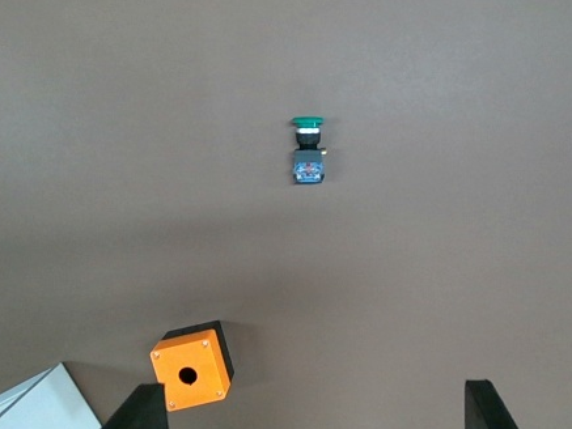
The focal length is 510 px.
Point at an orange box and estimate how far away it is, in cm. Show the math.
Location: (191, 360)
Edges: (156, 375), (229, 357)
Apparent size = √((229 − 156)² + (375 − 357)²) = 75 px
Physical size ≈ 8.8 cm
Distance = focal length × physical size / apparent size = 510 × 8.8 / 75 = 59.8 cm
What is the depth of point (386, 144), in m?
0.62
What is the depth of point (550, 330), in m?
0.67
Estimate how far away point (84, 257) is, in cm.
63.1
